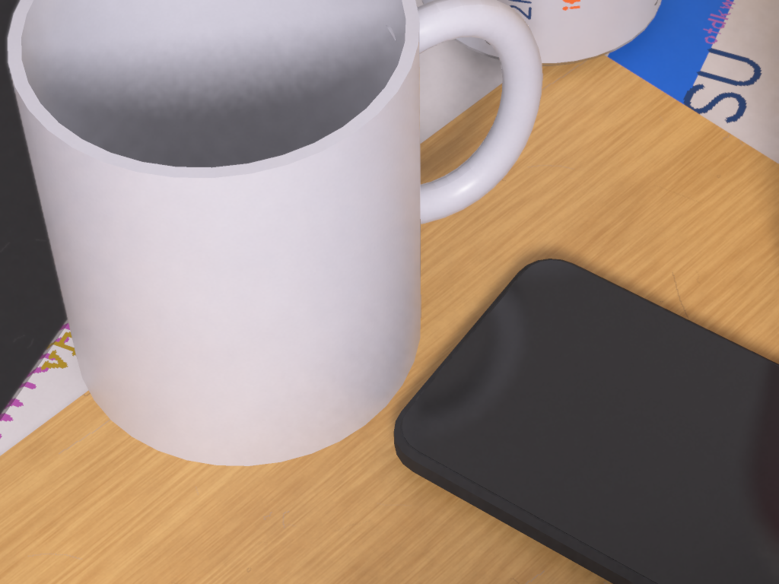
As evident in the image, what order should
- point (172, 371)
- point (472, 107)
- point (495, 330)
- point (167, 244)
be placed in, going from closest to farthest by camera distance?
point (167, 244) → point (172, 371) → point (495, 330) → point (472, 107)

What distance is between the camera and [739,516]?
44.6 centimetres

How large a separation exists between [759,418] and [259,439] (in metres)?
0.122

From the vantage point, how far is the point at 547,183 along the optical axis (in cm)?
52.7

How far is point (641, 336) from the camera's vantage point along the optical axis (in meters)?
0.481

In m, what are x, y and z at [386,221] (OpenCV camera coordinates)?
(-0.001, -0.016, 0.428)

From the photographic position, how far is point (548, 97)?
0.549 m

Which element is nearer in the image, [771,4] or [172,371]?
[172,371]

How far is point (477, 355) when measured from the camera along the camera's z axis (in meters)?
0.478

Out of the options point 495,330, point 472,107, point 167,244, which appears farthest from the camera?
point 472,107

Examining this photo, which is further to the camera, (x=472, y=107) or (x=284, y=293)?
(x=472, y=107)

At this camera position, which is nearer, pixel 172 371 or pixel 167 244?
pixel 167 244

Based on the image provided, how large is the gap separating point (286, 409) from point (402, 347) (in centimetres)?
3.7

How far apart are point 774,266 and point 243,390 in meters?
0.154

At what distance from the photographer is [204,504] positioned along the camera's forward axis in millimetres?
461

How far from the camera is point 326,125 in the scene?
0.492 m

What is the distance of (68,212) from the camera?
1.366 ft

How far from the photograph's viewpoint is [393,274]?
44.6 centimetres

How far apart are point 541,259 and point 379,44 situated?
0.289 ft

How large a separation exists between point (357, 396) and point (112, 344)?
61 mm

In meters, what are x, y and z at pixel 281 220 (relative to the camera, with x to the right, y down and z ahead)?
(-0.023, -0.015, 0.403)

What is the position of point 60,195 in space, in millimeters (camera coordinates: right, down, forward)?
(-72, -21, 414)
